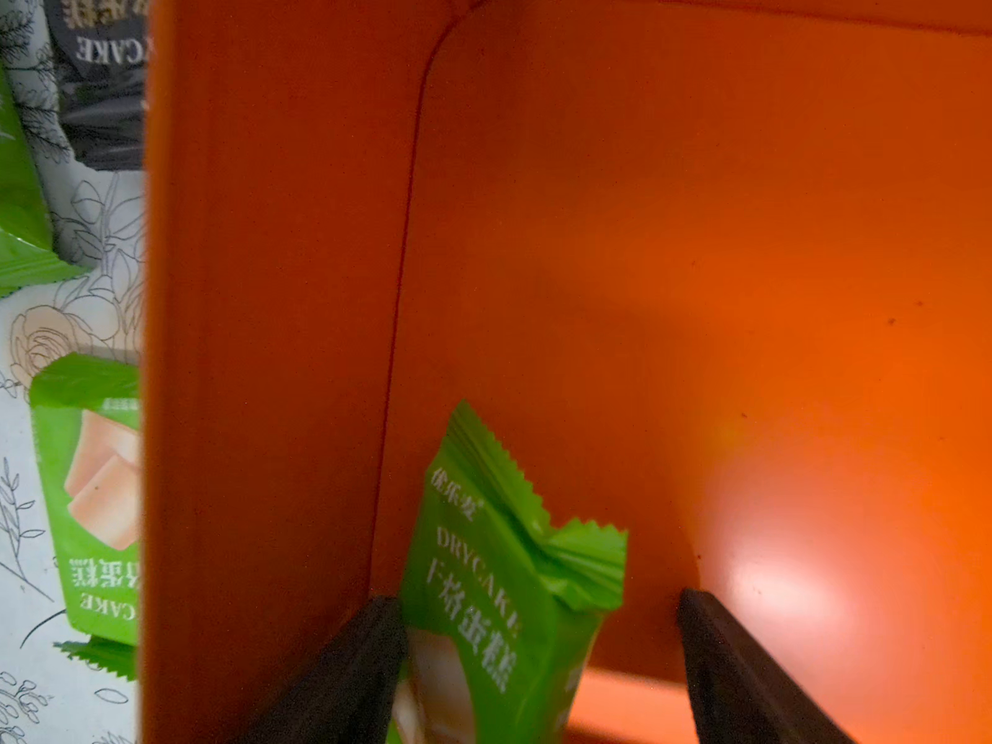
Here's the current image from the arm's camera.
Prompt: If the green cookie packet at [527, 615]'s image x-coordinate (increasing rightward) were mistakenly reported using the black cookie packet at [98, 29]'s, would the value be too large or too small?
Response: Too small.

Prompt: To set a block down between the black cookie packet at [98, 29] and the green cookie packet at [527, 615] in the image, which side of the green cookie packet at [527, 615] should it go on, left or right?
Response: Left.

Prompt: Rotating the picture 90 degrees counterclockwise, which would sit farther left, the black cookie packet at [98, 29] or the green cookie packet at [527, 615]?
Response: The black cookie packet.

